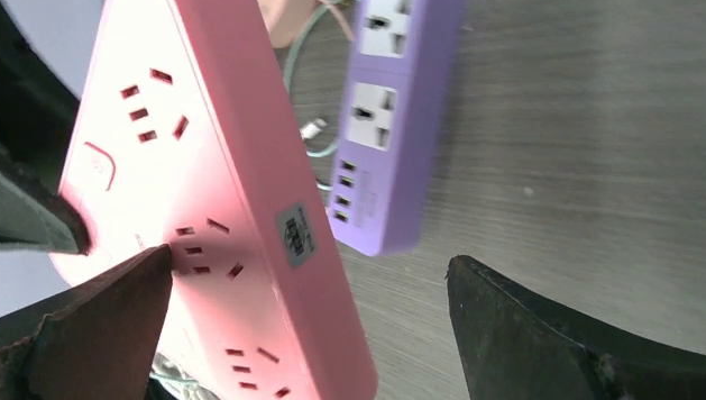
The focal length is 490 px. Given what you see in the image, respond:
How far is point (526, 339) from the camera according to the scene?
9.5cm

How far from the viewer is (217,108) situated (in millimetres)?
114

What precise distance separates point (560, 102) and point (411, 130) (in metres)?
0.07

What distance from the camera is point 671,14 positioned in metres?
0.19

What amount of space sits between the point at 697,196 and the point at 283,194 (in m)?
0.16

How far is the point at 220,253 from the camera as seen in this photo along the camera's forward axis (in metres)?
0.13

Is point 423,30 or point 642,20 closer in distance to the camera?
point 642,20

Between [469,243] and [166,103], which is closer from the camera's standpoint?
[166,103]

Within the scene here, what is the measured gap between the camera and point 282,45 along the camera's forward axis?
0.37 meters

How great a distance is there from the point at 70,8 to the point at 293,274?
33.01 inches

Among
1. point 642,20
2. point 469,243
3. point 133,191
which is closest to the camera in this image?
point 133,191

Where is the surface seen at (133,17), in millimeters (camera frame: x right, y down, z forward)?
(-54, -45, 116)

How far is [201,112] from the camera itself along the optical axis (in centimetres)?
11.6

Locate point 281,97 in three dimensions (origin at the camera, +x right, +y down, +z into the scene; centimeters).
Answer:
(-1.9, -2.7, 12.8)

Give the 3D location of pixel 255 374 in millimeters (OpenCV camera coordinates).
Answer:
(-30, 54, 147)

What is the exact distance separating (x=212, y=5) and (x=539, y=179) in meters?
0.18

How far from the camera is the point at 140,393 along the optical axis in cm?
12.0

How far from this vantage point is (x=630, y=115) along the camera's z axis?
206 millimetres

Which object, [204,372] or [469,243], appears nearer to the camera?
[204,372]

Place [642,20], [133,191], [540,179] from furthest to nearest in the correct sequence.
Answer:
[540,179] → [642,20] → [133,191]

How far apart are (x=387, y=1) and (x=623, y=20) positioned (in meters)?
0.11

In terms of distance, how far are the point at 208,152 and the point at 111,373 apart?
5.5 cm

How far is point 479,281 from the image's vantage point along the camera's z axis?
121mm
